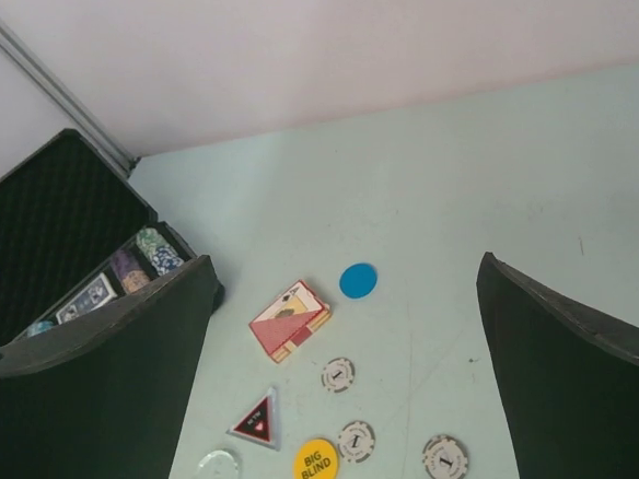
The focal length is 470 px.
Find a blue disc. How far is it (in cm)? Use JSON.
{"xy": [359, 277], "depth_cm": 61.8}
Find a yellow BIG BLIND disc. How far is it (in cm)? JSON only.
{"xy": [316, 456], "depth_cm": 49.1}
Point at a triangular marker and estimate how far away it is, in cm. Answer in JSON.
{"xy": [256, 429], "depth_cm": 53.6}
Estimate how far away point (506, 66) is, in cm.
72.5
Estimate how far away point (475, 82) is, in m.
0.758
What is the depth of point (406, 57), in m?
0.745
